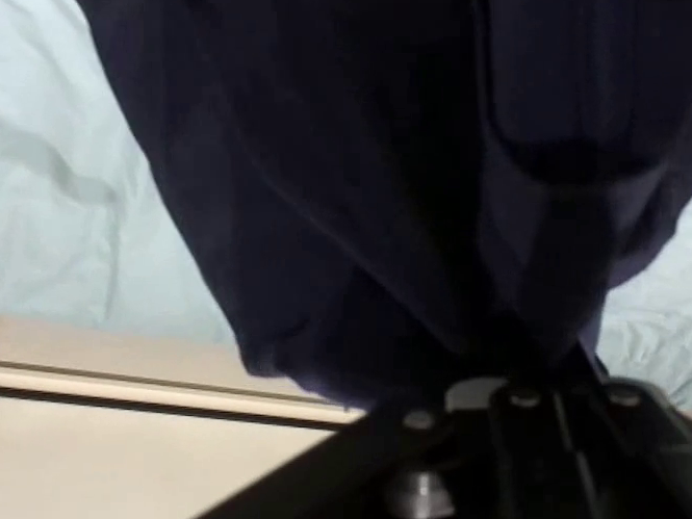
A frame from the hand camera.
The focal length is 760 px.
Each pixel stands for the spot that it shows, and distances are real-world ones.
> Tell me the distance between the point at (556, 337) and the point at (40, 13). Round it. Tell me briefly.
Estimated: 0.71 m.
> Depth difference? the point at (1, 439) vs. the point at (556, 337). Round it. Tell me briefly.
The point at (1, 439) sits 1.50 m further back.
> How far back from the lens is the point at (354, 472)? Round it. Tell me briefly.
Roughly 0.11 m.
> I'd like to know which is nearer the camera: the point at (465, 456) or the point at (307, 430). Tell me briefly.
Closer: the point at (465, 456)
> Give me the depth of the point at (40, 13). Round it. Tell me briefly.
Maybe 0.73 m.
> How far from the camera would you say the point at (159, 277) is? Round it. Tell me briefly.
Its depth is about 1.15 m.
